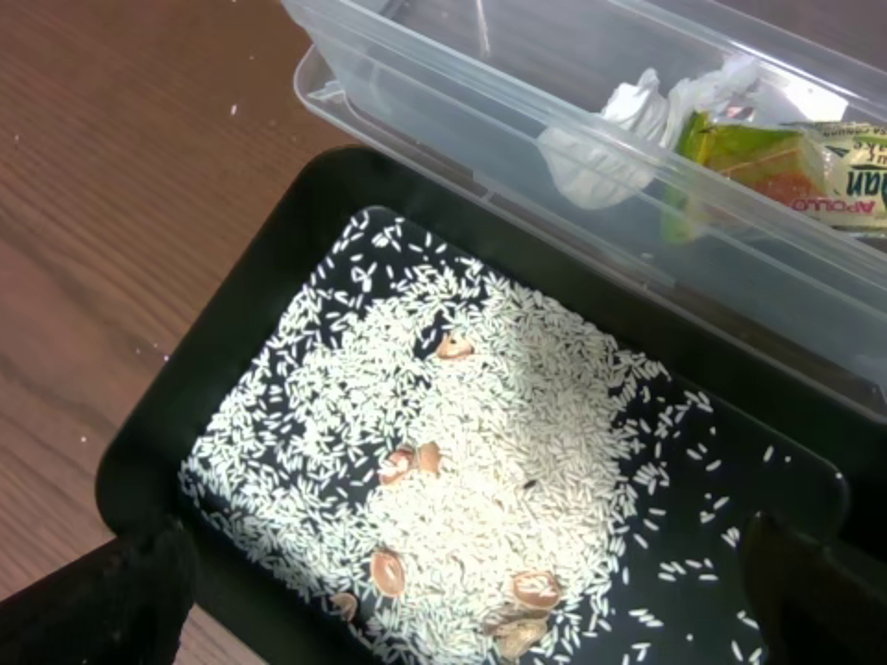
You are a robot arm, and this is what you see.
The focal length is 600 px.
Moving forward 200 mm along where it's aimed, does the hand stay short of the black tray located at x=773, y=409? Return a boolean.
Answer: False
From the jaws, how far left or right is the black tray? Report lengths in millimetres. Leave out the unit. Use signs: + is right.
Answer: 123
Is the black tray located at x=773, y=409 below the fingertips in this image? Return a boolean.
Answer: False
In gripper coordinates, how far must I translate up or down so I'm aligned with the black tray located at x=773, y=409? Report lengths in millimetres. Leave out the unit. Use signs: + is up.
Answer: -58
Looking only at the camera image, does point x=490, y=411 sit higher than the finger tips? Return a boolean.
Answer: True
